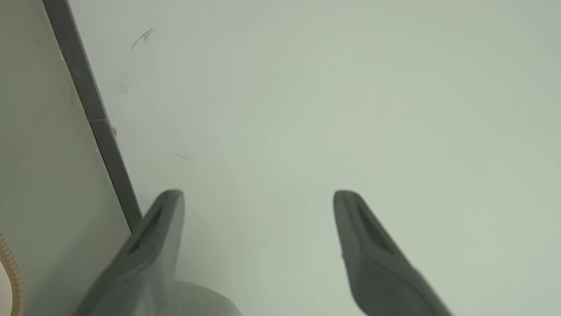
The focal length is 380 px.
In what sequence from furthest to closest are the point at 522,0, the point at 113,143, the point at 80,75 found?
the point at 113,143 > the point at 80,75 > the point at 522,0

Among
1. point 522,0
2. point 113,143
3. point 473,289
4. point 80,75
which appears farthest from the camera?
point 473,289

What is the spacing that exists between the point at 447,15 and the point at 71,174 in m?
0.786

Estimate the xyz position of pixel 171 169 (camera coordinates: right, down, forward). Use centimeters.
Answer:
(-25.4, 2.6, 87.5)

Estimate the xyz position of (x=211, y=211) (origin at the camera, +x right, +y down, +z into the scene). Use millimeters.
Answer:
(-172, 133, 931)

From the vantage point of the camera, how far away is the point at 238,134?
817mm

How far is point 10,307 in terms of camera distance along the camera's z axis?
16.09 inches

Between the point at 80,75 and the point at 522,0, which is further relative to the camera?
the point at 80,75

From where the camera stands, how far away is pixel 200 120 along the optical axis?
0.805 meters

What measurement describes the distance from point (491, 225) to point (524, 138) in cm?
22.2

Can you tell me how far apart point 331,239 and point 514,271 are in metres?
0.457

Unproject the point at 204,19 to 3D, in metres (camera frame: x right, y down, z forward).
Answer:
(-0.140, -0.257, 0.700)

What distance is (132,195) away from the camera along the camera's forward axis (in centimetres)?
92.8

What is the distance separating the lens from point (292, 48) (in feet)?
2.358

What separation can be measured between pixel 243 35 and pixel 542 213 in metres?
0.748

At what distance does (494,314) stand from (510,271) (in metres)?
0.174

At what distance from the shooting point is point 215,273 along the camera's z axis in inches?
41.16

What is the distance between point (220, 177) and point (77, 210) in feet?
1.036

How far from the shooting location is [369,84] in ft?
2.434

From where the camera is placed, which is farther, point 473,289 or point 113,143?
point 473,289

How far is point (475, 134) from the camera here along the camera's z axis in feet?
2.515

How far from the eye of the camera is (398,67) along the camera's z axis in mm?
723

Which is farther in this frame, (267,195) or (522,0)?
(267,195)
